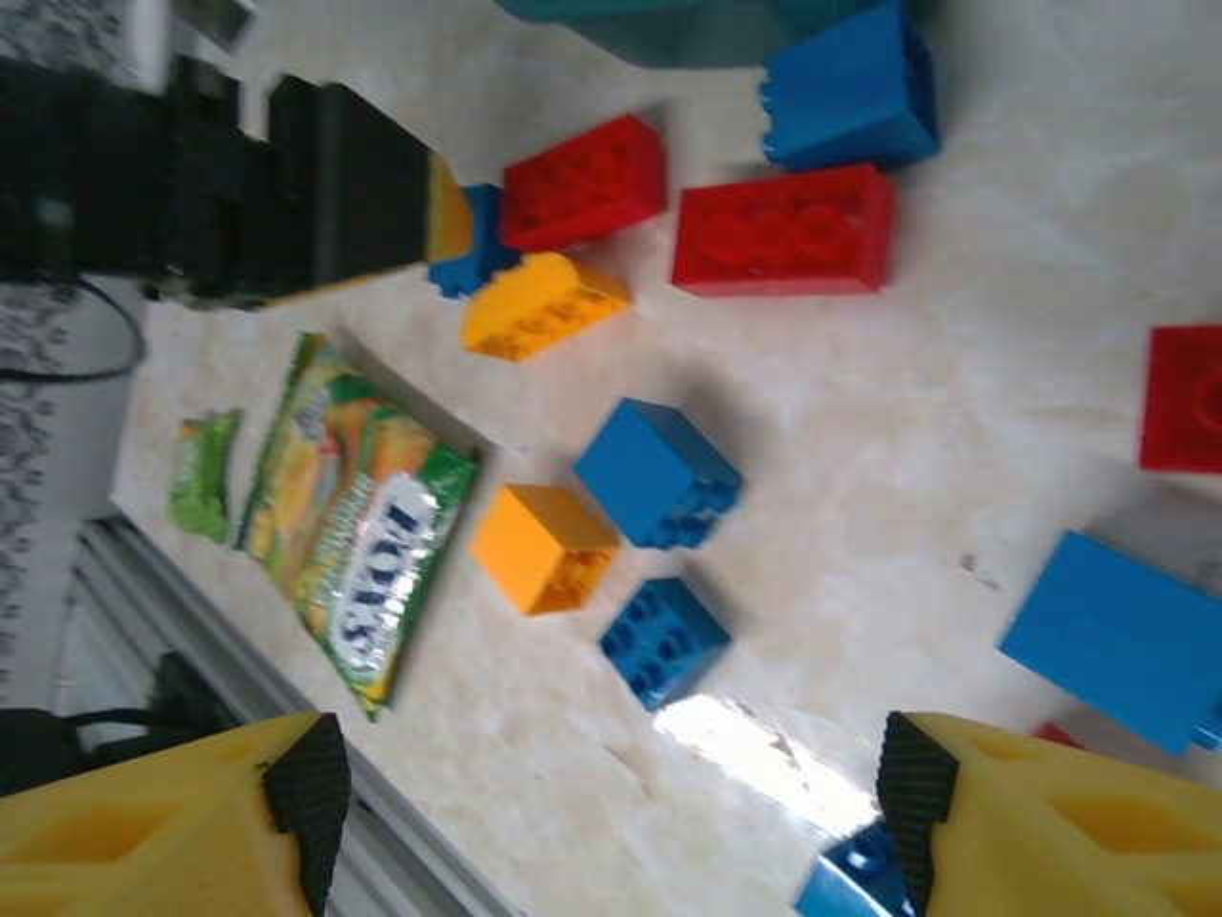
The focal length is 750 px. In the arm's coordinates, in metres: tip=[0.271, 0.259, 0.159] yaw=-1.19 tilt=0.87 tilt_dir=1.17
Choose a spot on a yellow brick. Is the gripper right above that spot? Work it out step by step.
Yellow brick: pixel (548, 297)
Going straight down, the gripper lands at: (956, 643)
Offset right in the image ≈ -0.120 m
Offset up in the image ≈ 0.116 m
Image right, in the arm's axes = (cos(yaw), sin(yaw)) = (cos(-1.19), sin(-1.19)) = (0.372, -0.928)
Image up, in the arm's axes = (-sin(yaw), cos(yaw)) = (0.928, 0.372)
Move = offset right * image right + offset up * image up = -0.120 * (0.372, -0.928) + 0.116 * (0.928, 0.372) = (0.063, 0.155) m
New position = tip + move = (0.271, 0.259) + (0.063, 0.155) = (0.334, 0.414) m
Length of the move = sqrt(0.063^2 + 0.155^2) = 0.167 m
Lined up (within 0.02 m)? 0.167 >= 0.02, so no
